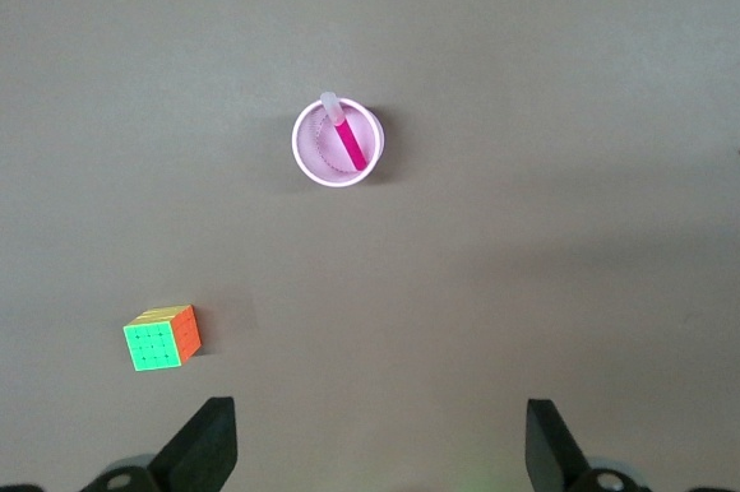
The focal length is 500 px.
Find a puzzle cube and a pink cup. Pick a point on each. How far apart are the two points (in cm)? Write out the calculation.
Puzzle cube: pixel (162, 338), depth ≈ 59.3 cm
Pink cup: pixel (319, 148), depth ≈ 59.1 cm
Difference in the image plane ≈ 29.7 cm
Depth difference = 59.3 - 59.1 = 0.2 cm
Total distance = sqrt(difference in the image plane^2 + depth difference^2) = sqrt(29.7^2 + 0.2^2) = 29.7 cm
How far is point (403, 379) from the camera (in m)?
0.662
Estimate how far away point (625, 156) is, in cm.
59.1
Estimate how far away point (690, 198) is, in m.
0.600
